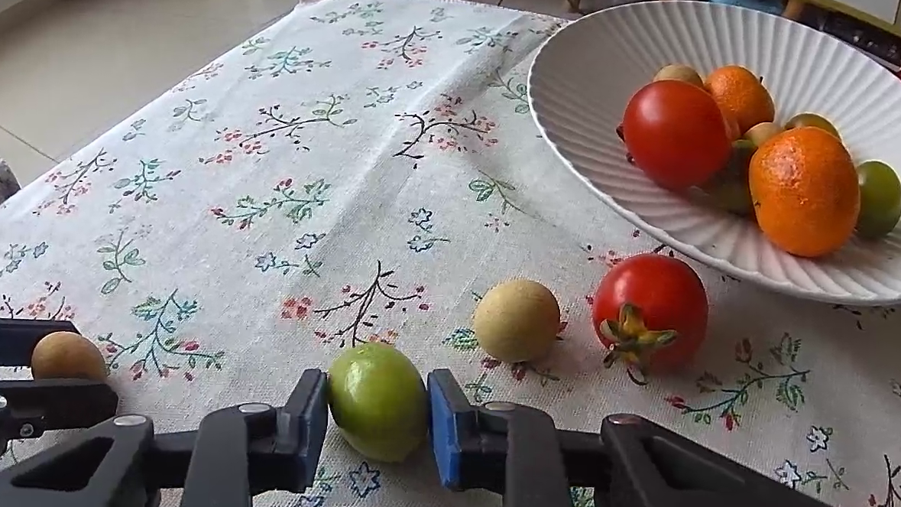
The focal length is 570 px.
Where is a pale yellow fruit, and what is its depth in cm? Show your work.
Location: (516, 320)
Endpoints: (472, 321), (561, 321)
Span in pixels = 561 - 472 = 89 px
True span ≈ 2.7 cm
Depth = focal length * true span / span in pixels = 570 * 2.7 / 89 = 17.3 cm
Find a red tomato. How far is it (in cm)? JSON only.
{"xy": [650, 313], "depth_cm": 14.5}
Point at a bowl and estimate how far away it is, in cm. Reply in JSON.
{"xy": [603, 76], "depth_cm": 23.4}
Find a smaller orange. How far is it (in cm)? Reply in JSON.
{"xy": [740, 99], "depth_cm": 19.9}
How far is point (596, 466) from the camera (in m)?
0.085
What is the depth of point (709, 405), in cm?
14.7
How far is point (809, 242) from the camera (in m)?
0.139
